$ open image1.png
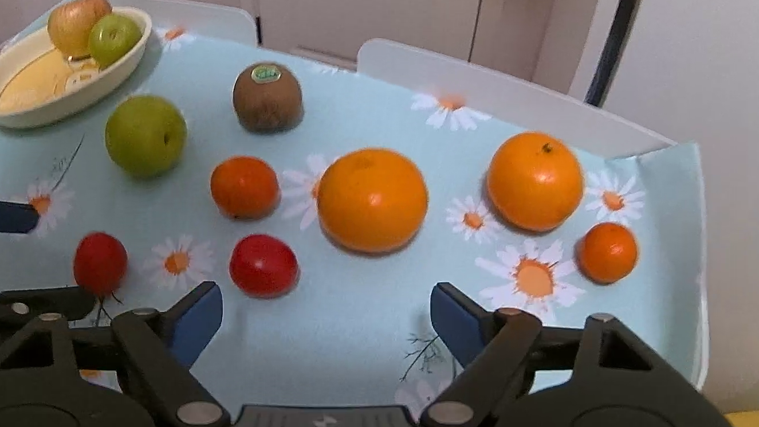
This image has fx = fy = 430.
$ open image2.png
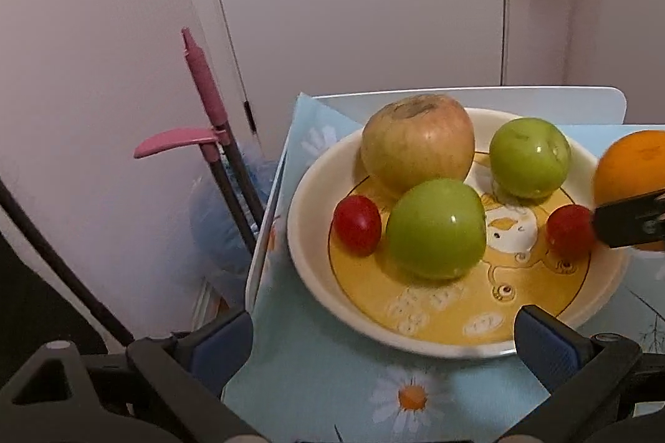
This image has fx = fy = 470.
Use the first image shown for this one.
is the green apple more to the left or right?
left
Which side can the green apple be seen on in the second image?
right
